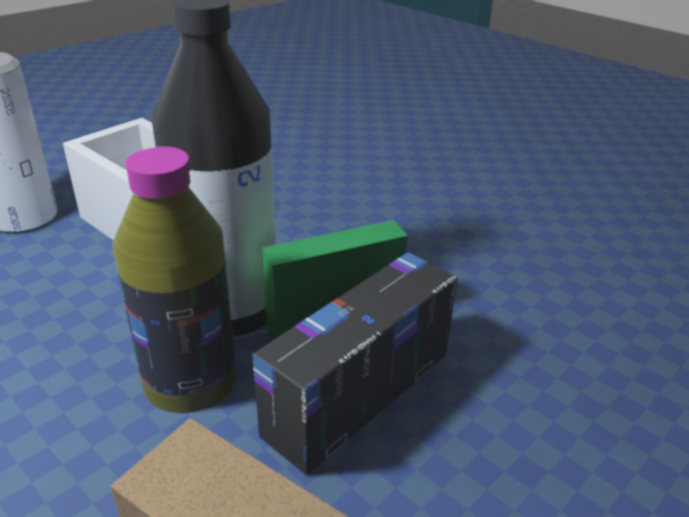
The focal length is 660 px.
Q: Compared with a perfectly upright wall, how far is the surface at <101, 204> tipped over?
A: 0 deg
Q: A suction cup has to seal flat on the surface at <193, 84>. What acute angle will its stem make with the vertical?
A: 62 deg
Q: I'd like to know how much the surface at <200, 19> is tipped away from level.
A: 90 deg
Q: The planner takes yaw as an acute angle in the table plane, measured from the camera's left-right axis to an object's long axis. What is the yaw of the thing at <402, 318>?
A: 48 deg
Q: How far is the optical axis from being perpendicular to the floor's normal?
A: 35 deg
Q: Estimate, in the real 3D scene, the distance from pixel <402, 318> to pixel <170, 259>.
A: 12.6 cm
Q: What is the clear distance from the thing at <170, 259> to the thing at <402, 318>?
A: 3.7 cm
